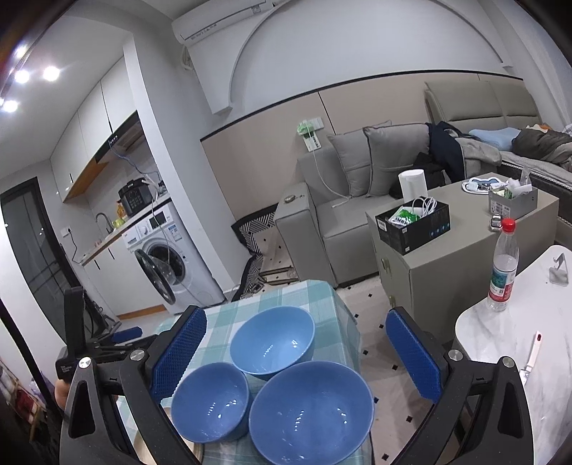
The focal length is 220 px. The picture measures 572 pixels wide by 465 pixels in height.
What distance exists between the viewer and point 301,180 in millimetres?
1710

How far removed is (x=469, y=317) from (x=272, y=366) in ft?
1.540

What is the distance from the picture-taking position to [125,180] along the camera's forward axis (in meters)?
1.739

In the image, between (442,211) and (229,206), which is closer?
(442,211)

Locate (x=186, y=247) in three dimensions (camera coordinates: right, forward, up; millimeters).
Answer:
(-760, 1379, 0)

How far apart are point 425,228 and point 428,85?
1647 millimetres

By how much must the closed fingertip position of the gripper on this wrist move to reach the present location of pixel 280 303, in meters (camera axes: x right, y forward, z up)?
(-0.047, 0.473, -0.119)

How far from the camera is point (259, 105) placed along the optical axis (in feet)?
4.853

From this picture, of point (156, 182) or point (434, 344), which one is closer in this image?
point (434, 344)

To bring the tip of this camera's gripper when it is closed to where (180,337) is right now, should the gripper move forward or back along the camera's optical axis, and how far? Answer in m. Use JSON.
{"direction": "back", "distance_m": 0.047}

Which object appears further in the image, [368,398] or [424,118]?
[424,118]

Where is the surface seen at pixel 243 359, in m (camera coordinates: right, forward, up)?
(-0.099, 0.369, -0.212)

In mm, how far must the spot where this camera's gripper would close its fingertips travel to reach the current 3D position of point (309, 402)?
261

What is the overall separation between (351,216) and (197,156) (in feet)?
4.123

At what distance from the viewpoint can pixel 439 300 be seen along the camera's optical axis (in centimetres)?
48.0

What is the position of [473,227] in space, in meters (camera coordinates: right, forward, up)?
(0.483, 0.452, 0.055)

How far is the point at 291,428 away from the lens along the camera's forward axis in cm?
24.9

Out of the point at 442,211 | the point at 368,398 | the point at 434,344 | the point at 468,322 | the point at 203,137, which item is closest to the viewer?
the point at 434,344

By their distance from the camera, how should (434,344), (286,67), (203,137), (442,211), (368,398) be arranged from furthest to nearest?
(203,137) → (286,67) → (442,211) → (368,398) → (434,344)

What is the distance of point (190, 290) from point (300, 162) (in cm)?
127.1

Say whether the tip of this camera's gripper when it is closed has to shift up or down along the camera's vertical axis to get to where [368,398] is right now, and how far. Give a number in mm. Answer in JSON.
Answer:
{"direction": "down", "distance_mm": 149}

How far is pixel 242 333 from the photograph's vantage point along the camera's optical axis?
1.369 feet

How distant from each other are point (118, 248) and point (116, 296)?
74.1 cm

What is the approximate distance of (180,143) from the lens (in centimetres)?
128.0

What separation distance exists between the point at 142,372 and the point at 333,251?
108.5 centimetres

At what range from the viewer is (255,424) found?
0.227m

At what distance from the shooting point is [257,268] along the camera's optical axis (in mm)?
1864
